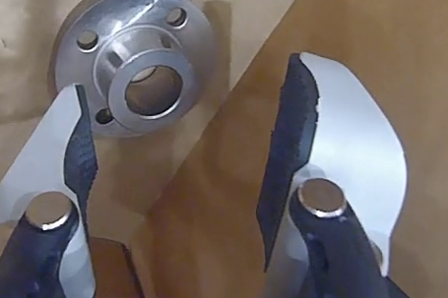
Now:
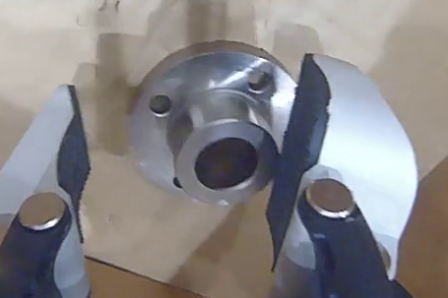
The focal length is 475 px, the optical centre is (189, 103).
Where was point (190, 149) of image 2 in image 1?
moved
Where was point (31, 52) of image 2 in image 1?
out of view
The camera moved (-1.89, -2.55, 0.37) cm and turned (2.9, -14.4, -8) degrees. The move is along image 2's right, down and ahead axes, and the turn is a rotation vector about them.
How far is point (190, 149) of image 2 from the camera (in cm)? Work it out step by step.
Same point in image 1: it moved, so can't triangulate
Depth by eye ≈ 13.3 cm
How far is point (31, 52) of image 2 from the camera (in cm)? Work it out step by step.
Same point in image 1: out of view, so can't triangulate
Depth by eye ≈ 13.6 cm
